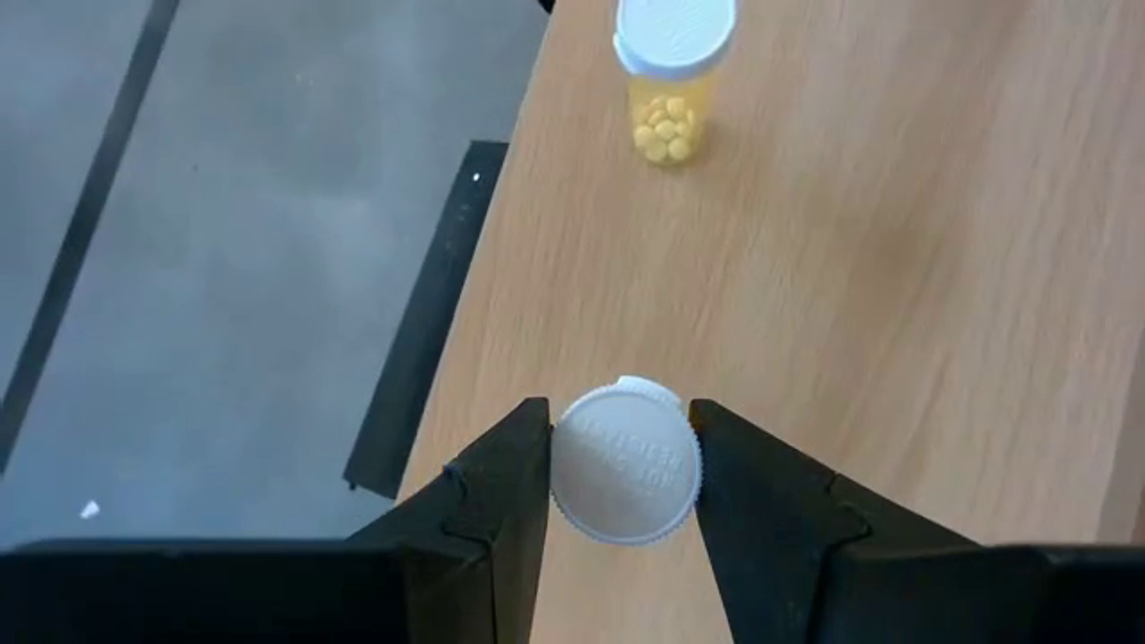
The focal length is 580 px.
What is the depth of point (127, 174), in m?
1.065
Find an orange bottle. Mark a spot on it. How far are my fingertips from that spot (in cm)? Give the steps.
Where the fingertips would meet: pixel (630, 428), depth ≈ 11.0 cm
Orange bottle: pixel (623, 460), depth ≈ 9.5 cm
Ahead = object depth − fingertip depth = 9.5 − 11.0 = -1.5 cm
Right of the fingertips ≈ -0.2 cm
Down from the fingertips ≈ 0.3 cm
Total distance = √(ahead² + right² + down²) = √((-1.5)² + (-0.2)² + 0.3²) = 1.5 cm
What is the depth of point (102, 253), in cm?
104.4
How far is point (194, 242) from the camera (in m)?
1.021
